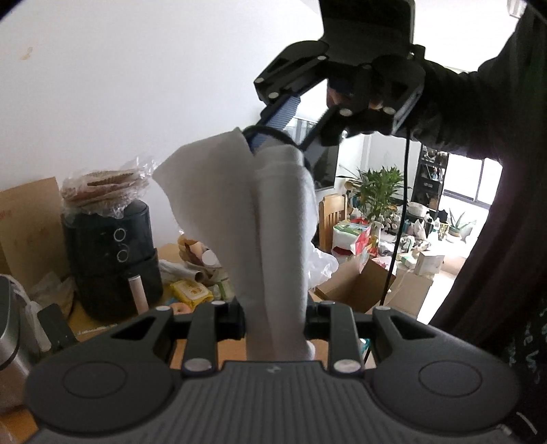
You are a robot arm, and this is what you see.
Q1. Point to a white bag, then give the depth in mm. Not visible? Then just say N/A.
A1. (274, 219), 101 millimeters

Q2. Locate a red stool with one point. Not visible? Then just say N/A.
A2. N/A

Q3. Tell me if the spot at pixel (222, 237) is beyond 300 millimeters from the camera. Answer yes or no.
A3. No.

